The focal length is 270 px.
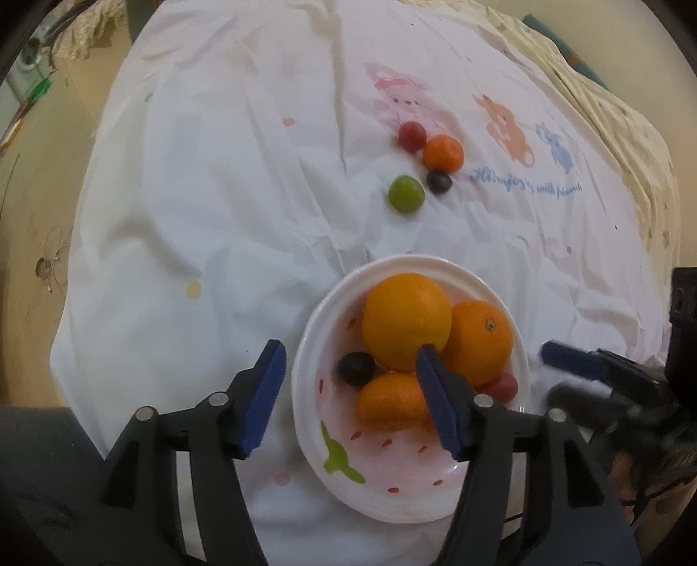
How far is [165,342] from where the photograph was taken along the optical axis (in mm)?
124

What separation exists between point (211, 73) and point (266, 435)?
31.7 cm

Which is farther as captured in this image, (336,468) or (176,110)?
(176,110)

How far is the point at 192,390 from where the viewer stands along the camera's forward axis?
122 millimetres

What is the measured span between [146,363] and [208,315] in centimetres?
5.1

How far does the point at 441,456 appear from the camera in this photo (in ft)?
0.544

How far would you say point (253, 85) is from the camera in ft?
0.652

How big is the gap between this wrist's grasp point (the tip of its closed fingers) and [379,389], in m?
0.035

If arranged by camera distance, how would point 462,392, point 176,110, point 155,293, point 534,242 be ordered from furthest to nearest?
point 534,242 > point 176,110 > point 155,293 > point 462,392

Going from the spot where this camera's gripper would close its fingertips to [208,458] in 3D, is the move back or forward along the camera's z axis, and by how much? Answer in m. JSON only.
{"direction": "back", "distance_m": 0.079}

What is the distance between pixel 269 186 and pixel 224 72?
159 mm

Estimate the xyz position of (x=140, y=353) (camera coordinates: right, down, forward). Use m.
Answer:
(-0.123, 0.044, 0.117)

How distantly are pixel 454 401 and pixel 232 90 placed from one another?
286 mm

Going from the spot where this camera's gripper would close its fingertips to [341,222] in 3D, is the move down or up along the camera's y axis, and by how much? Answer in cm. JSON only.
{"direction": "up", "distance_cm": 7.7}

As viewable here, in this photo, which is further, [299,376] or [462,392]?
[299,376]

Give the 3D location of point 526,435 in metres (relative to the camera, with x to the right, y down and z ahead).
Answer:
(0.054, 0.048, 0.059)

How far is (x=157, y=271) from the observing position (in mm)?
130

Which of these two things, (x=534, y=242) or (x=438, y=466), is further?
(x=534, y=242)

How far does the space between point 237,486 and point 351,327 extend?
13.7cm

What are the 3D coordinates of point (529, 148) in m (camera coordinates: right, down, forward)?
(0.285, -0.208, 0.319)

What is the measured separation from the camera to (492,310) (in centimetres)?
17.2

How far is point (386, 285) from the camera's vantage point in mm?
160

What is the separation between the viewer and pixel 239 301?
153 mm

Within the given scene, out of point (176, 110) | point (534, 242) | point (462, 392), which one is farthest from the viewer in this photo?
point (534, 242)

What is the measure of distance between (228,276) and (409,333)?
0.113 m

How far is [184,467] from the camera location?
10.7 centimetres

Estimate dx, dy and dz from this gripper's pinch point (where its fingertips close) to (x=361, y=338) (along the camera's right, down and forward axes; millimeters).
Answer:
(8, 6, 50)
